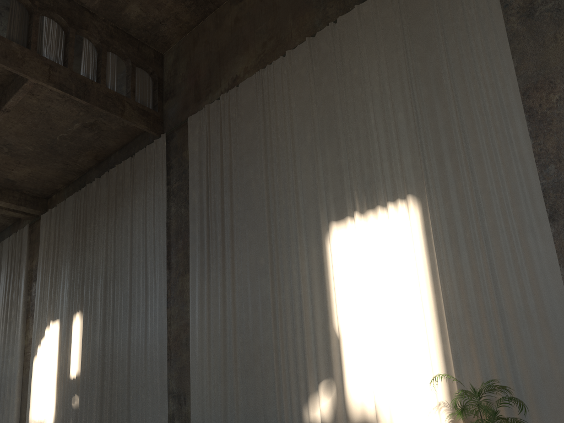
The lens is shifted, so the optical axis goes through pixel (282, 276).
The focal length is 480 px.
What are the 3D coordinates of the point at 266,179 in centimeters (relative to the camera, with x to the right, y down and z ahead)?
(-34, -210, 1041)

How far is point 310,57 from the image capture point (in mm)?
10132

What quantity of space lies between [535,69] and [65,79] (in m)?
10.2

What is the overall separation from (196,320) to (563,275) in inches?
295

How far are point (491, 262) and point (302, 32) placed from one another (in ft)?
22.4

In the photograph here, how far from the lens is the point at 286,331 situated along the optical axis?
9.35 m

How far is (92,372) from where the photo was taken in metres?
13.9

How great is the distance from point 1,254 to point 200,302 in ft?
43.9

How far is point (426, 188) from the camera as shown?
310 inches

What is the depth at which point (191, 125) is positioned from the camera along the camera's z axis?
12.6 metres

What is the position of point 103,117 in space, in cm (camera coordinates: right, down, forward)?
(-503, -450, 1362)

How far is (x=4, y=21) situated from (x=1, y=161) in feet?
14.6

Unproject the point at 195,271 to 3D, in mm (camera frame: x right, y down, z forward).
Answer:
(-2059, -136, 11559)

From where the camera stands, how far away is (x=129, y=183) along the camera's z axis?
14259 mm

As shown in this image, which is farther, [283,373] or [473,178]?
[283,373]

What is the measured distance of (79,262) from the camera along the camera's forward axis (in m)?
15.5

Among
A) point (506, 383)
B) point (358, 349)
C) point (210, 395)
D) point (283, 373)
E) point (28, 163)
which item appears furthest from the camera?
point (28, 163)

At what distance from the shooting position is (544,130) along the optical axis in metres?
7.02

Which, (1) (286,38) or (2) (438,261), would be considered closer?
(2) (438,261)

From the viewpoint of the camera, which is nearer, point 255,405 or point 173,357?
point 255,405

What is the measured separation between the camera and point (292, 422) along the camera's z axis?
895 centimetres

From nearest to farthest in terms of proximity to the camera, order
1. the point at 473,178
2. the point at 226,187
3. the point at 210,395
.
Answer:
the point at 473,178
the point at 210,395
the point at 226,187

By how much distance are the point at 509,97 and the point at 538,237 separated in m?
2.24
